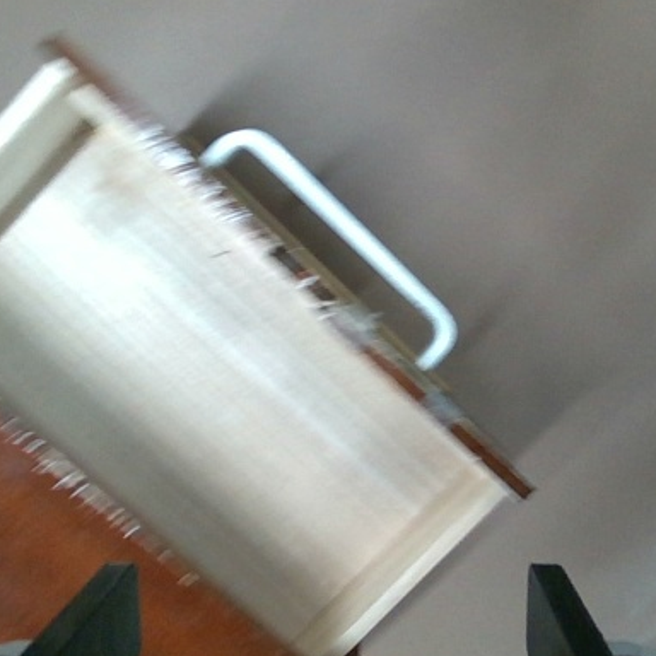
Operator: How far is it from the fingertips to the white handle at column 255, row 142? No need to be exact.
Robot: roughly 27 cm
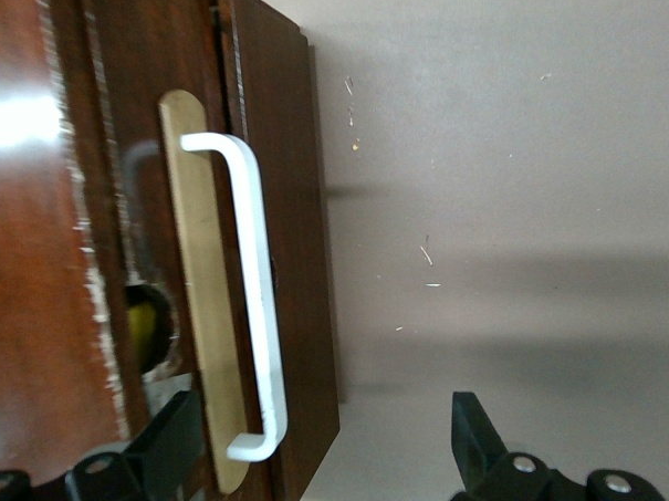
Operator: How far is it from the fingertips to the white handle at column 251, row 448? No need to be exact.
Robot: roughly 8 cm
